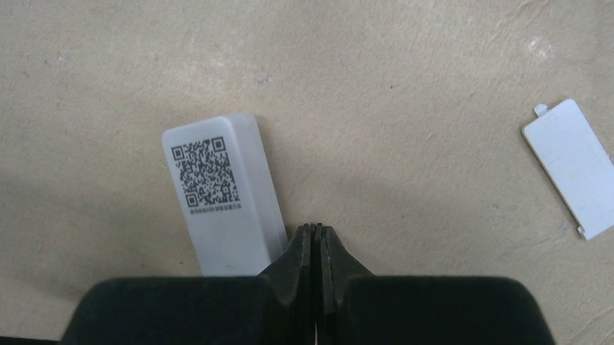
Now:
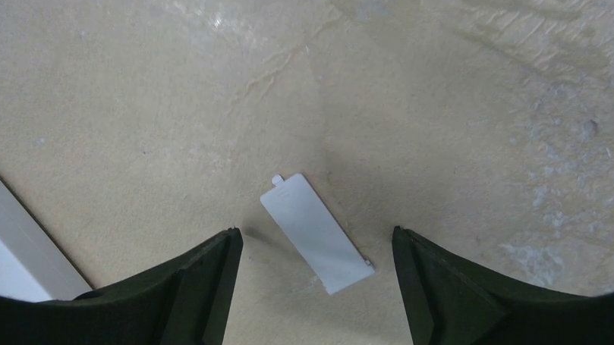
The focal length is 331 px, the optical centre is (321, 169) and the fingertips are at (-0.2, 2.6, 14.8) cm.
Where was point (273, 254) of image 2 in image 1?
[522, 198]
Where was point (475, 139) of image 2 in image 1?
out of view
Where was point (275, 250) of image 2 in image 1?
[525, 194]
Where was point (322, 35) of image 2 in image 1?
out of view
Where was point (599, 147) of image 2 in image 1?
out of view
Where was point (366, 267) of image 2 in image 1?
out of view
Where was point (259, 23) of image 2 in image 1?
out of view
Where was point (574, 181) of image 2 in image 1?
out of view
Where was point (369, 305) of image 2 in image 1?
out of view
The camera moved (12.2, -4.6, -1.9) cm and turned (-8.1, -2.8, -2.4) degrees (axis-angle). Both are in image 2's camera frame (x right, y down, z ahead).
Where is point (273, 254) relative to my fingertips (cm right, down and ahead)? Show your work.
Same point in image 1: (522, 198)
Lens distortion: small
Without the rotation = (522, 198) rotated by (8.1, 2.8, 2.4) degrees = (543, 160)
Disparity in x = 543 - 273 = 270 px
Pixels from centre = 543 - 321 = 222 px
Depth = (focal length · move right - pixels from centre · move ahead) / disparity = (331 · 12.2 - 222 · (-1.9)) / 270 = (4038.2 - (-421.8)) / 270 = 4460 / 270 = 16.5 cm
Right of the camera = (x - centre x) · depth / focal length = (273 - 321) · 16.5 / 331 = -2.4 cm
Down from the camera = (y - centre y) · depth / focal length = (254 - 169) · 16.5 / 331 = 4.2 cm
Offset = (right, down, depth) - fingertips = (-2.4, 4.2, 16.5) - (-0.2, 2.6, 14.8) = (-2.2, 1.6, 1.7) cm
Is that point where the fingertips would close? no
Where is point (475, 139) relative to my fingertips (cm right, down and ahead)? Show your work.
Same point in image 1: out of view, so can't triangulate
Estimated depth ≈ 13.6 cm
Right of the camera = (x - centre x) · depth / focal length = (475 - 321) · 13.6 / 331 = 6.3 cm
Down from the camera = (y - centre y) · depth / focal length = (139 - 169) · 13.6 / 331 = -1.2 cm
Offset = (right, down, depth) - fingertips = (6.3, -1.2, 13.6) - (-0.2, 2.6, 14.8) = (6.5, -3.8, -1.2) cm
Is that point where the fingertips would close? no
